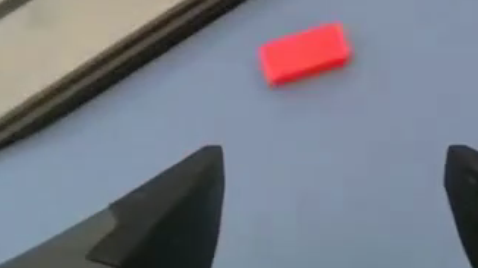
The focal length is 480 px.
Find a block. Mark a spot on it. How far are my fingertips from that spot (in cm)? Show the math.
Where the fingertips would meet: at (344, 163), depth ≈ 11.0 cm
Block: at (307, 53), depth ≈ 35.7 cm
Forward = object depth - fingertip depth = 35.7 - 11.0 = 24.7 cm
Right of the fingertips ≈ -0.5 cm
Down from the fingertips ≈ -4.0 cm
Total distance = √(forward² + right² + down²) = √(24.7² + (-0.5)² + (-4.0)²) = 25.0 cm
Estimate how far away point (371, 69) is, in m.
0.358
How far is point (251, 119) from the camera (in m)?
0.355
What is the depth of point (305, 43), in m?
0.361
